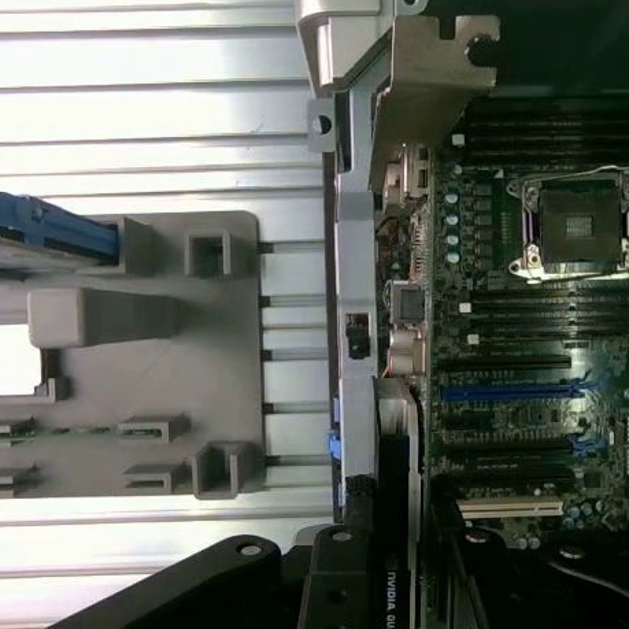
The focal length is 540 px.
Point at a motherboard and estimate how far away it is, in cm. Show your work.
Position in the image: (598, 276)
Edges: (595, 105), (599, 529)
Apparent span = √((599 - 595)² + (529 - 105)²) = 424 px
Physical span ≈ 30.3 cm
Depth = focal length · physical span / apparent span = 540 · 30.3 / 424 = 38.6 cm
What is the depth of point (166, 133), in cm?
39.7
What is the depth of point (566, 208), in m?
0.380
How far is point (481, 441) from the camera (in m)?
0.386
